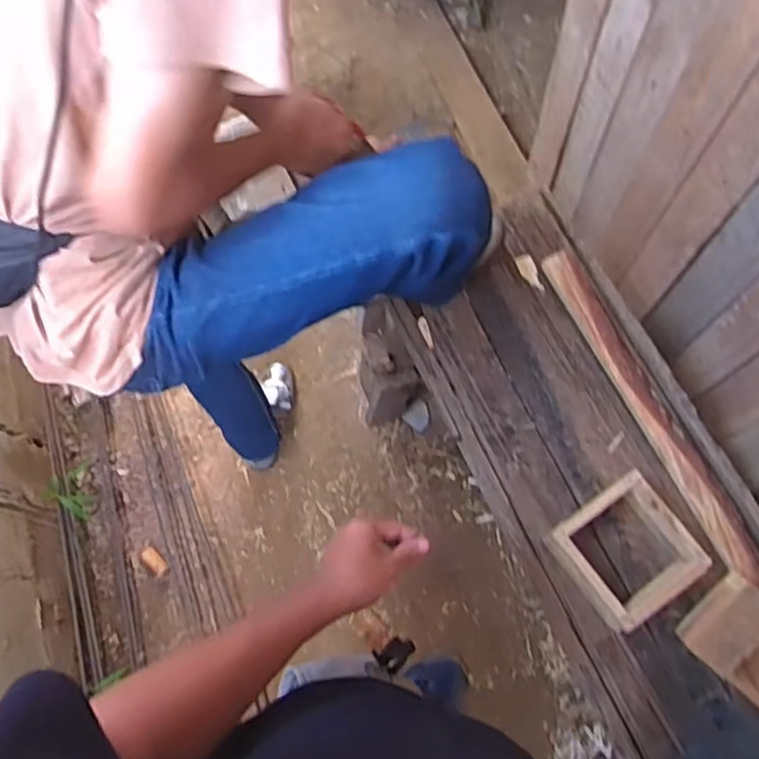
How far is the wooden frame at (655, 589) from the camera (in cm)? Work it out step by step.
Opposite edges: (587, 501), (668, 603)
True size ~ 17.6 cm
Size in pixels = sqrt((668 - 587)**2 + (603 - 501)**2) = 130 px
Focal length ~ 680 px
Distance from the camera = focal length * true size / size in pixels = 680 * 17.6 / 130 = 92.1 cm
